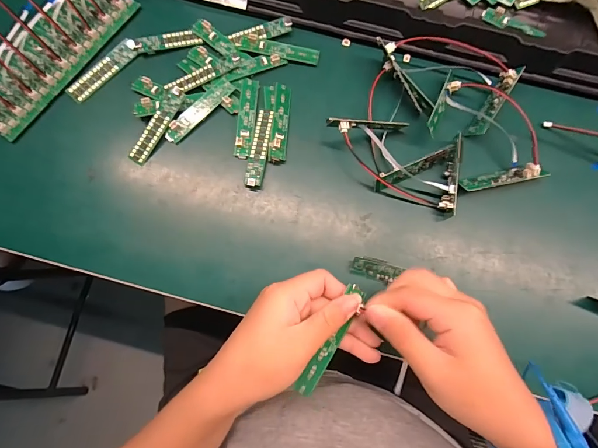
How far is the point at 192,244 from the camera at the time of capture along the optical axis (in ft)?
1.09

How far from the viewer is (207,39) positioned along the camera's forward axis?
0.36 metres

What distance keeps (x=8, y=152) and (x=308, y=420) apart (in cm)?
40.0

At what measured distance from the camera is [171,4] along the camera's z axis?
380mm

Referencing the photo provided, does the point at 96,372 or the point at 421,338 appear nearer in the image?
the point at 421,338

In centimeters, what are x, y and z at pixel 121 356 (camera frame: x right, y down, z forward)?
(-51.4, 38.4, 98.2)

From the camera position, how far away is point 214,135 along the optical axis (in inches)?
13.72

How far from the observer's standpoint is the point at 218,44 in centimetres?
36.3

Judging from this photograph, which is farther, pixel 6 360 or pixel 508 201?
pixel 6 360

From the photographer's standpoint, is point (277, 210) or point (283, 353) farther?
point (277, 210)

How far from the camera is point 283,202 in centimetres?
33.6

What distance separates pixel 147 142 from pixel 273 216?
0.483 feet

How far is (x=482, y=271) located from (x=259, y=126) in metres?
0.26

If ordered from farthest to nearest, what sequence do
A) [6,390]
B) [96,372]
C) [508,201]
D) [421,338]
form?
[96,372], [6,390], [508,201], [421,338]

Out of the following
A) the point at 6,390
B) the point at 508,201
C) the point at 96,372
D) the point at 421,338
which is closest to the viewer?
the point at 421,338

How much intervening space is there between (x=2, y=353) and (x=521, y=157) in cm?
137.2

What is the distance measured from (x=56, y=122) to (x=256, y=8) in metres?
0.24

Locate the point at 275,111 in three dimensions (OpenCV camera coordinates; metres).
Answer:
(-0.023, -0.114, 0.344)

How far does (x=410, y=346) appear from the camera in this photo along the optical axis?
0.706 ft

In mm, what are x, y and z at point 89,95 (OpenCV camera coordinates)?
(-219, -134, 355)

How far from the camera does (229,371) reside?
0.22 metres

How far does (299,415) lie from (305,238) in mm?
158

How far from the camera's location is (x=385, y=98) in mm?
354
